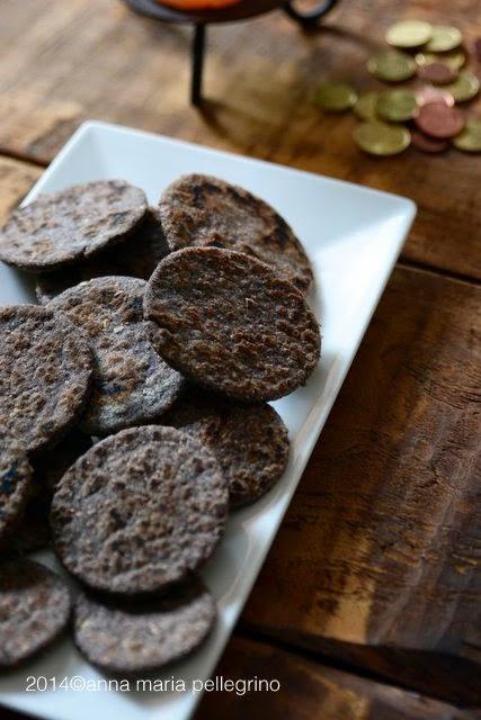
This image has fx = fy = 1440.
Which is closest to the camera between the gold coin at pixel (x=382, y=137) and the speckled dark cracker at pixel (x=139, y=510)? The speckled dark cracker.
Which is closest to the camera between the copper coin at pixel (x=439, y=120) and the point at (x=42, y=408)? The point at (x=42, y=408).
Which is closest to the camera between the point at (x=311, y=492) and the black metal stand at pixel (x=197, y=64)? The point at (x=311, y=492).
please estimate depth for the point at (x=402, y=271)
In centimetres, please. 55.4 centimetres.
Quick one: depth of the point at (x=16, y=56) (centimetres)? 64.0 centimetres.
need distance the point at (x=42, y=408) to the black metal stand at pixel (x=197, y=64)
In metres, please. 0.213 metres.
